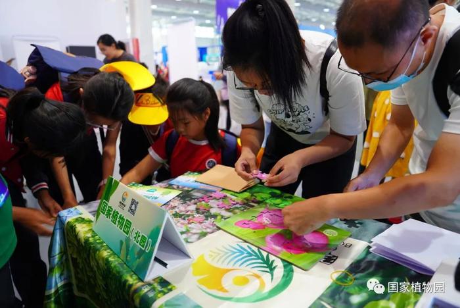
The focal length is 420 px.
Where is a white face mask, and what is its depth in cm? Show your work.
Location: (399, 77)
Endpoints: (378, 91), (426, 54)
Apparent size = √((426 − 378)² + (91 − 54)²) = 61 px
True size ≈ 10.6 cm
Depth = focal length × true size ÷ apparent size = 420 × 10.6 ÷ 61 = 73.0 cm
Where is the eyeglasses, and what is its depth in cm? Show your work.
Location: (395, 67)
Endpoints: (348, 73), (430, 20)
Apparent size = √((430 − 348)² + (73 − 20)²) = 98 px
True size ≈ 16.6 cm
Depth = focal length × true size ÷ apparent size = 420 × 16.6 ÷ 98 = 71.1 cm
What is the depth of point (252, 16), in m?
0.798
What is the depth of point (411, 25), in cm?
63.2
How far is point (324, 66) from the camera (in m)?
0.875
